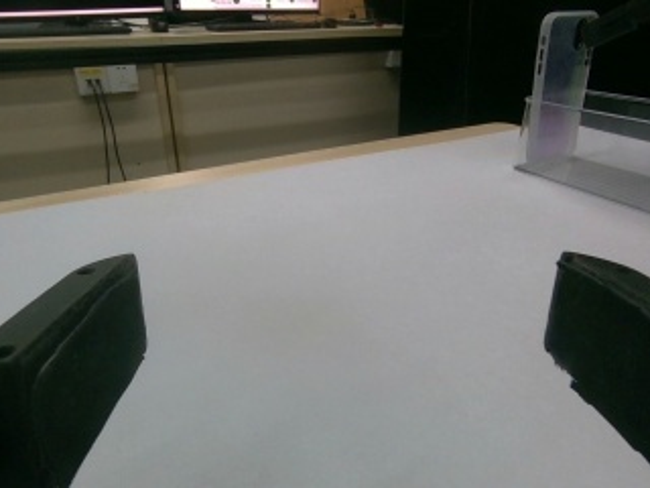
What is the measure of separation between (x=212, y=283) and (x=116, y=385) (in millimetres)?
202

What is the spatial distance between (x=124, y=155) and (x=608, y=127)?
4.422 ft

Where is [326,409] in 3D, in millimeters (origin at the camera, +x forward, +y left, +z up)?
(196, 0, -74)

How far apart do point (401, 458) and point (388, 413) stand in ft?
0.071

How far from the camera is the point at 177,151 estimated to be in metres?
1.493

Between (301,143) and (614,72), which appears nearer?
(614,72)

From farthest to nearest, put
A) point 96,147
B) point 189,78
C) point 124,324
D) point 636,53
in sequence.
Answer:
point 189,78
point 96,147
point 636,53
point 124,324

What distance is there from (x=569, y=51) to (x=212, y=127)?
1.275m

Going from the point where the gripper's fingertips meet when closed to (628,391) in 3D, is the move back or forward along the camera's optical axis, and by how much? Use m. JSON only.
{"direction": "back", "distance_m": 0.036}

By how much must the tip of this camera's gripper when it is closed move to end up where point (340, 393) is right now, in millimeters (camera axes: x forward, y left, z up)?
(90, -3, -61)

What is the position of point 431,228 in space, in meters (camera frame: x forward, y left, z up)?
(0.353, -0.083, 0.012)

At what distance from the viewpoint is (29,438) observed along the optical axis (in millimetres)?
56

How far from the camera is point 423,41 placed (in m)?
1.382

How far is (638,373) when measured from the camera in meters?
0.076

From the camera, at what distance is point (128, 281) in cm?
8.3

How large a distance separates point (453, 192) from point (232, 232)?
0.692 ft

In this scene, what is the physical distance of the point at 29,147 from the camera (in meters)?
1.217

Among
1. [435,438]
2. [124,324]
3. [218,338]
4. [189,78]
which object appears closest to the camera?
[124,324]

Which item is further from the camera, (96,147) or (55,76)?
(96,147)

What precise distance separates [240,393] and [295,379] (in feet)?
0.088

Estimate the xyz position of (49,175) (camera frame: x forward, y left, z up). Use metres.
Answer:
(1.277, 0.828, 0.205)

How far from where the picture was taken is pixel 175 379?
0.208m

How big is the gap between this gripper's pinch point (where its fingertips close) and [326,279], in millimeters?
173

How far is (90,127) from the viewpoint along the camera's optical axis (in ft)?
4.216

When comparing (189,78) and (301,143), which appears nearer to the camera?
(189,78)

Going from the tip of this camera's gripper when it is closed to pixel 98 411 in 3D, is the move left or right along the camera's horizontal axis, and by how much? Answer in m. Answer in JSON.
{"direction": "left", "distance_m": 0.041}

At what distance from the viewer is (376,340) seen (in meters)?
0.236
